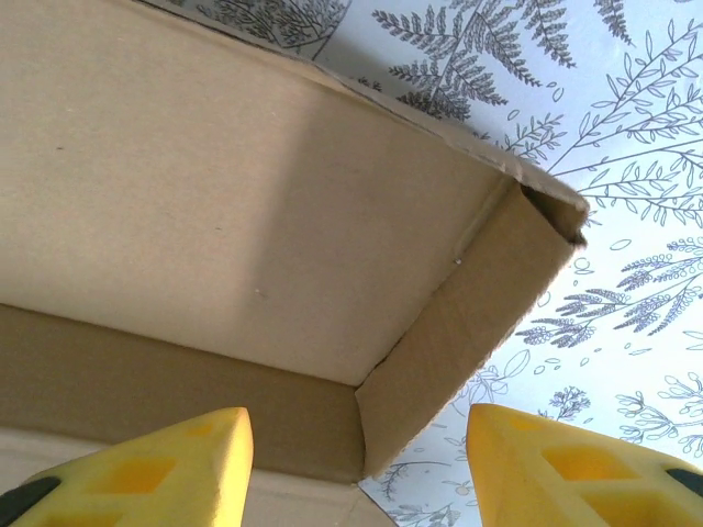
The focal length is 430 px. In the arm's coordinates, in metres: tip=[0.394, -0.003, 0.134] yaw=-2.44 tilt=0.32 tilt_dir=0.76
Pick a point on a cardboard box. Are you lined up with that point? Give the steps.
Cardboard box: at (299, 249)
Spot straight below the gripper: (434, 238)
Offset right in the picture ≈ -0.058 m
Offset up in the picture ≈ -0.007 m
Picture right, in the arm's axes = (cos(yaw), sin(yaw)) = (cos(-2.44), sin(-2.44)) = (-0.764, -0.645)
Picture up, in the arm's axes = (-sin(yaw), cos(yaw)) = (0.645, -0.764)
Move = offset right × picture right + offset up × picture up = -0.058 × (-0.764, -0.645) + (-0.007) × (0.645, -0.764) = (0.040, 0.043) m
New position = tip + move = (0.394, -0.003) + (0.040, 0.043) = (0.434, 0.040) m
Length of the move = √(0.040² + 0.043²) = 0.059 m
Lined up (within 0.02 m)? 0.059 ≥ 0.02, so no
